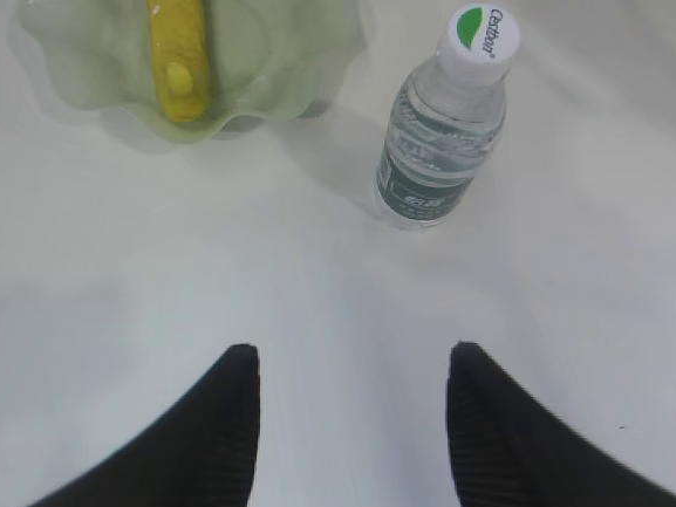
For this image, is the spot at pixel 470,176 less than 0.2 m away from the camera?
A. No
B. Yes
A.
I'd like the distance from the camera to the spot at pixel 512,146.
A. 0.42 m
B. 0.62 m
A.
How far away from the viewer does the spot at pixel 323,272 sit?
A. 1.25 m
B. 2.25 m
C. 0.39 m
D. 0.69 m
C.
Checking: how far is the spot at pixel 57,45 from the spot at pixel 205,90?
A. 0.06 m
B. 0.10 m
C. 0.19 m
B.
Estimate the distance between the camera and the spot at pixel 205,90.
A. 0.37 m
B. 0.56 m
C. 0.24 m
A.
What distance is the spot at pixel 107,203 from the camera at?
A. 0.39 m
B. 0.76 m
A.
